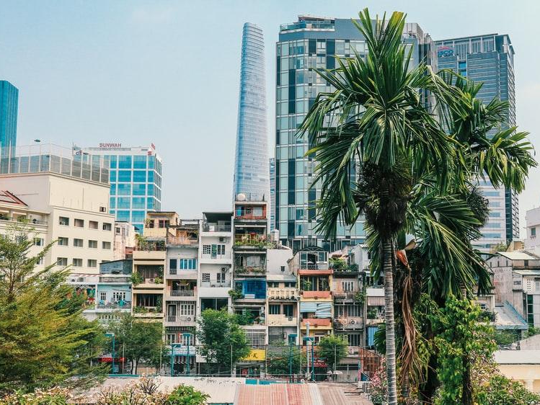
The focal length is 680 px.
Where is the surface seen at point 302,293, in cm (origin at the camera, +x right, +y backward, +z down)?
(257, -5363, 720)

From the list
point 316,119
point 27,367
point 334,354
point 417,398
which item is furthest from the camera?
point 334,354

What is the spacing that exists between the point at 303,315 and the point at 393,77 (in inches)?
1638

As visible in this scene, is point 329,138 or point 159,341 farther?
point 159,341

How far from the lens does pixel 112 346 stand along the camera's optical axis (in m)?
49.2

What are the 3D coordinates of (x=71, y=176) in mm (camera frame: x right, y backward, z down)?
(-19225, -66608, -2546)

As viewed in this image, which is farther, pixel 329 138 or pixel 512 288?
pixel 512 288

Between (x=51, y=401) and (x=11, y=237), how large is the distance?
1480cm

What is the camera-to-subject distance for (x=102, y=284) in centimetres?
5475

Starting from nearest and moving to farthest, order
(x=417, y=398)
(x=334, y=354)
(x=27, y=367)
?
(x=417, y=398)
(x=27, y=367)
(x=334, y=354)

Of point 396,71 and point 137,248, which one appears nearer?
point 396,71

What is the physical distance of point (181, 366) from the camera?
5186 centimetres

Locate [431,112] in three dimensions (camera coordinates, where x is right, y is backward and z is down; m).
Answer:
(3.52, -14.73, -1.96)

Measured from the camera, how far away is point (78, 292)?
173ft

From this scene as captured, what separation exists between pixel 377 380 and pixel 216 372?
85.7 ft

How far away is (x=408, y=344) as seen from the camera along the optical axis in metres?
14.5

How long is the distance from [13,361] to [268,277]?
2959 centimetres

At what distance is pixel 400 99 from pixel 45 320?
19475 millimetres

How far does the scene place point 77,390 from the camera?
114 feet

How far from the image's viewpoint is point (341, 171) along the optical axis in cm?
1312

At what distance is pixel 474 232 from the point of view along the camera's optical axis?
52.2 ft

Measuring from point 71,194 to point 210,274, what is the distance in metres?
19.5

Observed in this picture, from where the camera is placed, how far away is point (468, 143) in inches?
632
